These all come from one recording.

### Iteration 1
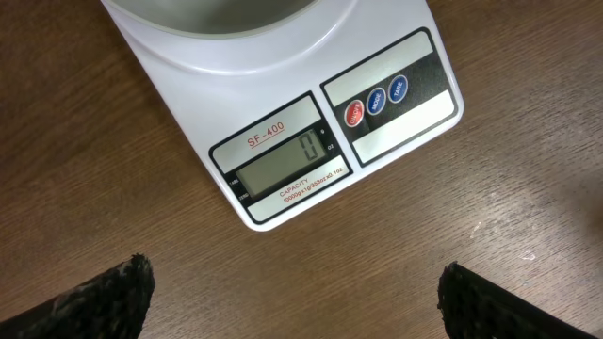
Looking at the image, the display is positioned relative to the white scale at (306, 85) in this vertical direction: down.

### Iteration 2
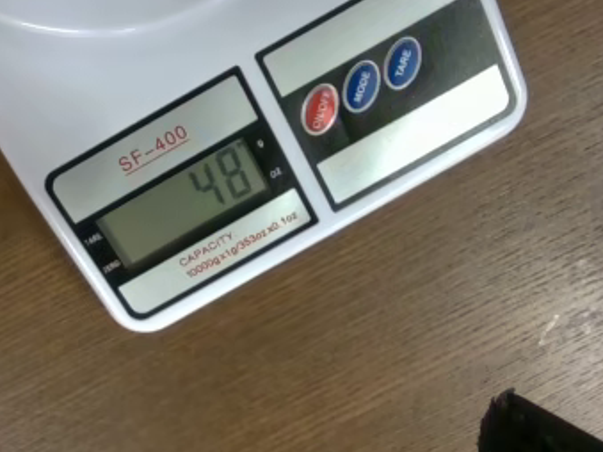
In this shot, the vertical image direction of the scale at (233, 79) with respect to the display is up.
